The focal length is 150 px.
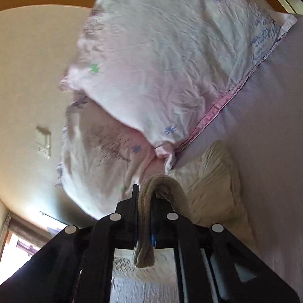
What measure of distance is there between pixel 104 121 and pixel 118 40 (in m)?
0.221

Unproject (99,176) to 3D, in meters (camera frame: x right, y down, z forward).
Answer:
(-0.157, 0.078, 0.424)

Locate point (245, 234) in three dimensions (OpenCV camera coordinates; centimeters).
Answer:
(10.7, 9.3, 11.9)

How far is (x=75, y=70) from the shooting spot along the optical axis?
27.6 centimetres

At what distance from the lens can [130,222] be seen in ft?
0.245

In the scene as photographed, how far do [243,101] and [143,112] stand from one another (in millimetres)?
196

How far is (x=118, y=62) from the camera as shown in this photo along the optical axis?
0.218 meters

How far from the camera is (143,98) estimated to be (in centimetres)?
25.4

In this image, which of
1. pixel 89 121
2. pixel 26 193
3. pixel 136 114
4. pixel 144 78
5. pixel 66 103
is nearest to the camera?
pixel 144 78

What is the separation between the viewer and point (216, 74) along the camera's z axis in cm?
20.5

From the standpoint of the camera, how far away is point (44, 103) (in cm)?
43.2

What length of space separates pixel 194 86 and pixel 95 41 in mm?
210

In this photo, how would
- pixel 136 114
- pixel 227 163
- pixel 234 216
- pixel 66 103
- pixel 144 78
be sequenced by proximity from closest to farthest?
pixel 234 216
pixel 227 163
pixel 144 78
pixel 136 114
pixel 66 103

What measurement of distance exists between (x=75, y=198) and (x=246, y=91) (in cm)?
71.0

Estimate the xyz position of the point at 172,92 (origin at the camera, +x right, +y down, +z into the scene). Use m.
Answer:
(0.037, -0.102, 0.235)

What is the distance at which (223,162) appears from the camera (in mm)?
188

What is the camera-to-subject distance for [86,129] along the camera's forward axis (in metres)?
0.368

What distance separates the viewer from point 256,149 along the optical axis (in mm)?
166

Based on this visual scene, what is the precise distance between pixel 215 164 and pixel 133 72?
198mm

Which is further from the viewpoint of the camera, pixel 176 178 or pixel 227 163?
pixel 176 178

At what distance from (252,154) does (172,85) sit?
16.6 cm

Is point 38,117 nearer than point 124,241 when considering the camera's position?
No

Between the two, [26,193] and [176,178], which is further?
[26,193]
